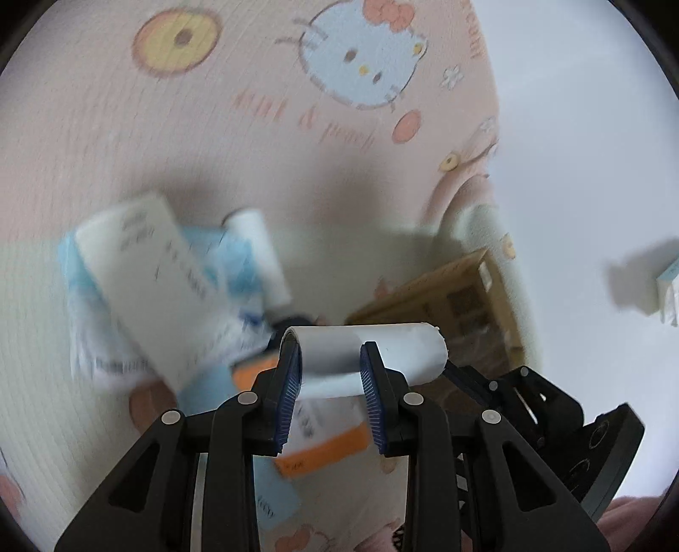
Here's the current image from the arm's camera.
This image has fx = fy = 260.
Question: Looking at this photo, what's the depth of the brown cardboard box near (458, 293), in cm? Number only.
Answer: 25.7

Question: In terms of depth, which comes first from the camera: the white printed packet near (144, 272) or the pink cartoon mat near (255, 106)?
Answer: white printed packet

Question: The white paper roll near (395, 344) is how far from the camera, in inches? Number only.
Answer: 5.6

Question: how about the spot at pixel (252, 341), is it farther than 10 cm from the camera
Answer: yes

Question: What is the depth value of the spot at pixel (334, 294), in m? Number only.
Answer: 0.364

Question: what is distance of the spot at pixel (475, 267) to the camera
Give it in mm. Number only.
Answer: 243

